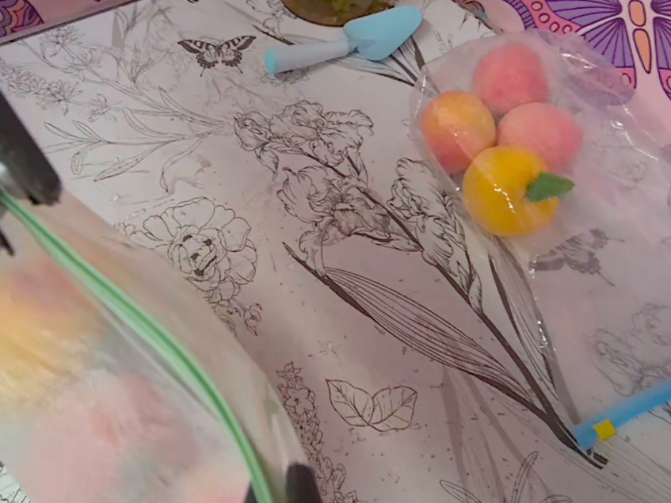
(1) To set a sponge in the opposite half of the image from the peach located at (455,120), should the robot put it in the right or left half?
Solution: left
(2) To retreat from the yellow fruit located at (502,169), should a gripper at the image's centre head left or right in the picture?
Solution: left
